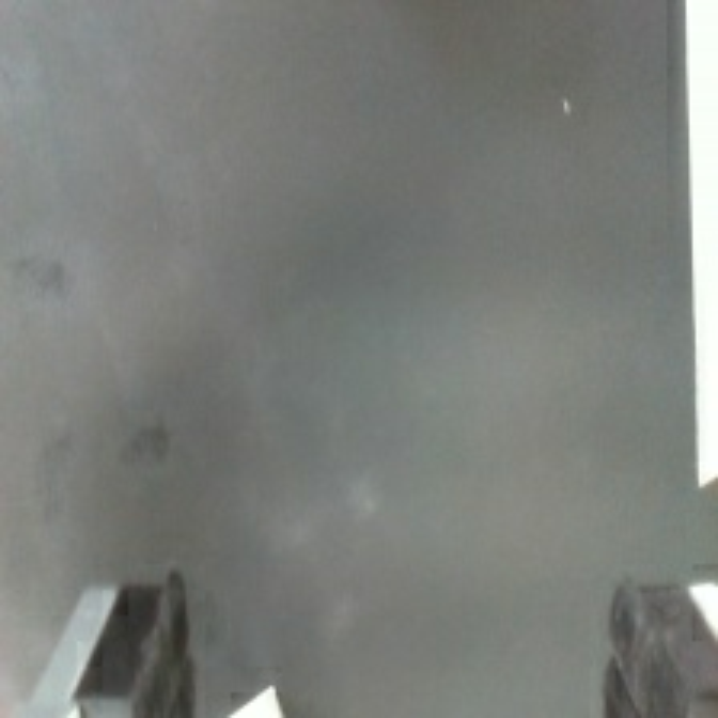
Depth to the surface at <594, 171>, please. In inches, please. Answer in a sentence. The surface at <594, 171> has a depth from the camera of 6.6 in.
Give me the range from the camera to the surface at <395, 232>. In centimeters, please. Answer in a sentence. From the viewpoint of this photo, the surface at <395, 232> is 15.9 cm away.
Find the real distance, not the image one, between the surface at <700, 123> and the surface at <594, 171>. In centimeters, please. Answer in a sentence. As the crow flies, the surface at <700, 123> to the surface at <594, 171> is 3.9 cm.
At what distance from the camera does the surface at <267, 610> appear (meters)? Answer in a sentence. The range from the camera to the surface at <267, 610> is 0.182 m.
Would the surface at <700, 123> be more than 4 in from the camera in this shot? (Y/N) Y.
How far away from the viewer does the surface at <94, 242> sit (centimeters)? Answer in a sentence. The surface at <94, 242> sits 14.4 cm from the camera.
